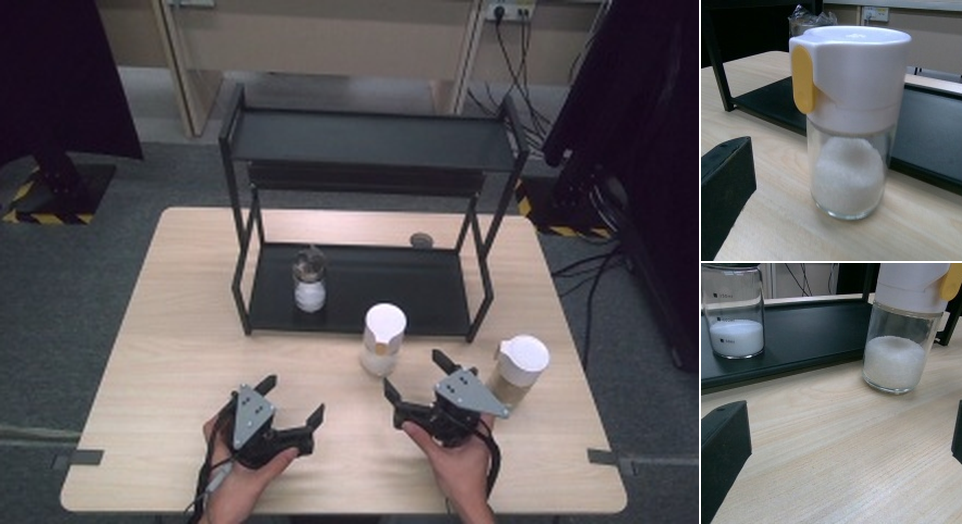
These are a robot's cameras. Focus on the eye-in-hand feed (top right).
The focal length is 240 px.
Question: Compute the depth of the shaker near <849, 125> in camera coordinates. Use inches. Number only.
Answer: 5

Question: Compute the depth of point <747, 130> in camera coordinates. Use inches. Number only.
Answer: 11

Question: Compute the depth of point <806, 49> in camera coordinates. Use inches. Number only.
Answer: 4

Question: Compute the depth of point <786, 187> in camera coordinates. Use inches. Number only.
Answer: 8

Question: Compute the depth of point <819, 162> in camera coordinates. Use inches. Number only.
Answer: 6

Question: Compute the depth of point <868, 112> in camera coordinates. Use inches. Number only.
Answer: 5

